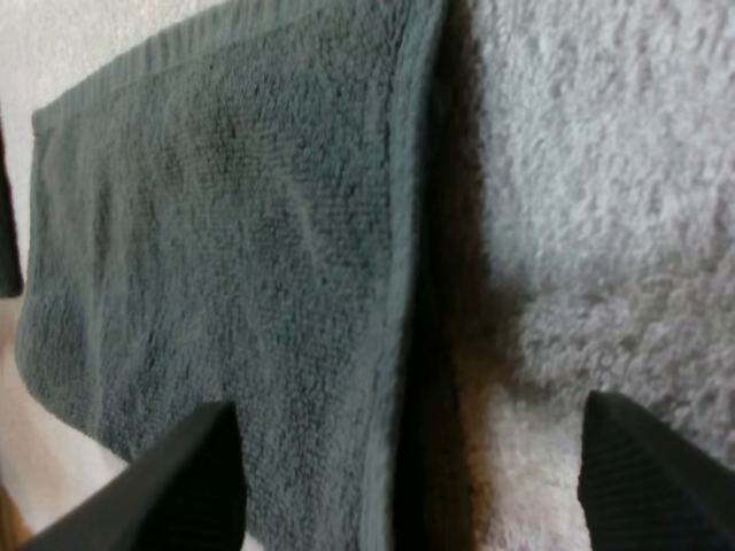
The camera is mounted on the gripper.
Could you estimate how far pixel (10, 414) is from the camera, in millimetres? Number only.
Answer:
513
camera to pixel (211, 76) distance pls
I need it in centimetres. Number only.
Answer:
20.1
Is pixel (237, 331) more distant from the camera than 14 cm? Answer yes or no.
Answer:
yes
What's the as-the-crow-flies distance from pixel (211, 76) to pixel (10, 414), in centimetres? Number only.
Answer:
41.2
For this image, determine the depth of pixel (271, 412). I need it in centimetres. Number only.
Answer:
19.9
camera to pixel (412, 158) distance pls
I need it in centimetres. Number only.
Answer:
13.9
